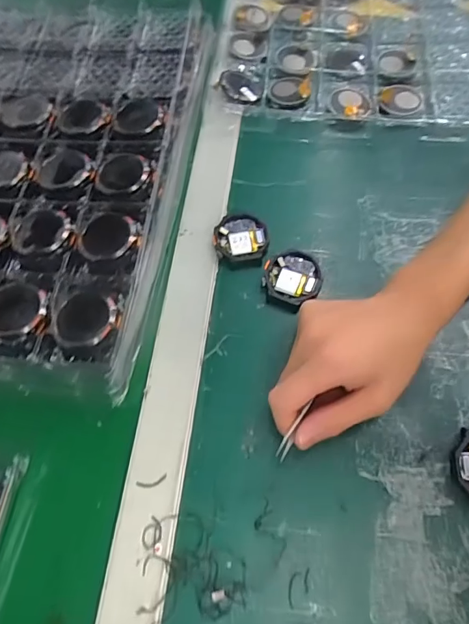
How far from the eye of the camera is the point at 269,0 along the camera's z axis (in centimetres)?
53.4

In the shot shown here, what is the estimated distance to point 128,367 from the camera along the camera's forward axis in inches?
13.66

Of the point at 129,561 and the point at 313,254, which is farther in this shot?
the point at 313,254

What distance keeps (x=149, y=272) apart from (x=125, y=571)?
0.699 feet

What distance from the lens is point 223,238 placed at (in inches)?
15.59

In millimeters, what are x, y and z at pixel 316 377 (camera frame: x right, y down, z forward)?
(53, 41, 289)

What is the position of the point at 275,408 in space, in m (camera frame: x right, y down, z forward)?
(0.028, 0.064, 0.305)

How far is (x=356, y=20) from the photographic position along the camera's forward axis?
1.616 feet

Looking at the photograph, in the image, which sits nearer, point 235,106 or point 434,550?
point 434,550

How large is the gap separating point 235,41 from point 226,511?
47.5 centimetres

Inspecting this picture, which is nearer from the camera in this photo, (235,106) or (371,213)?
(371,213)

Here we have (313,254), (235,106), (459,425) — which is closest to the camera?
(459,425)

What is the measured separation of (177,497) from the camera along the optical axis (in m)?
0.324

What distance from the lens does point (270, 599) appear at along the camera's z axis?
29.9 cm

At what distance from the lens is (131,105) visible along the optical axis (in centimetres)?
42.2

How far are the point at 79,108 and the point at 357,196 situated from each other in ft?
0.925

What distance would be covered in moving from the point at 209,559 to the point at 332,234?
0.272 metres

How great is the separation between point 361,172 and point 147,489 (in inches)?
13.11

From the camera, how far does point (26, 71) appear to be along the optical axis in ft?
1.572

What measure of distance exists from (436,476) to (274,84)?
406 millimetres

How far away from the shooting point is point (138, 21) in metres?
0.485

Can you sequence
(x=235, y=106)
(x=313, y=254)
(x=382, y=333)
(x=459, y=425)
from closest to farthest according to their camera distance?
1. (x=382, y=333)
2. (x=459, y=425)
3. (x=313, y=254)
4. (x=235, y=106)

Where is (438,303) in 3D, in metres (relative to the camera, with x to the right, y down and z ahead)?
(0.149, -0.007, 0.319)
